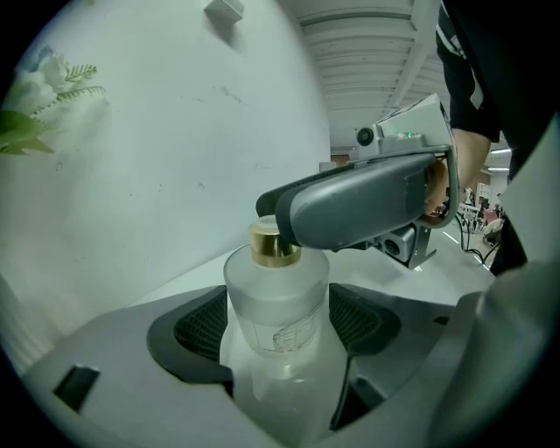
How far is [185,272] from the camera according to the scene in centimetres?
18.1

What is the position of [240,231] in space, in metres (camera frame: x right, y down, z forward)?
(-0.094, 0.019, 0.294)

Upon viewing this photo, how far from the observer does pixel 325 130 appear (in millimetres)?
1388

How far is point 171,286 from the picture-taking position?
151mm

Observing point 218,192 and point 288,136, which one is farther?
point 288,136

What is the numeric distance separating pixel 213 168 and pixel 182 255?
0.157m

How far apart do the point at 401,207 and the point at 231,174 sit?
27.7 centimetres

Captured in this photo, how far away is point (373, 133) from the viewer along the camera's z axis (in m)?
0.093

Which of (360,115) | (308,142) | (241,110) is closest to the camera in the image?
(241,110)

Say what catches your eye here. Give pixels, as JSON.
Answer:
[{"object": "bottle", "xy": [276, 303]}]

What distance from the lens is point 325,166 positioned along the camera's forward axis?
1113mm

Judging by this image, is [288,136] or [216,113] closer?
[216,113]

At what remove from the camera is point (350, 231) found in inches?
1.90

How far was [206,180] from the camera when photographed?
20.5cm

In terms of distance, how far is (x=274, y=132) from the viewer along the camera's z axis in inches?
15.20

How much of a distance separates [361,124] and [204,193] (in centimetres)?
462.7

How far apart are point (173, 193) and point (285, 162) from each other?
41.5 centimetres

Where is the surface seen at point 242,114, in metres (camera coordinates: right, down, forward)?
(-0.090, -0.256, 0.251)
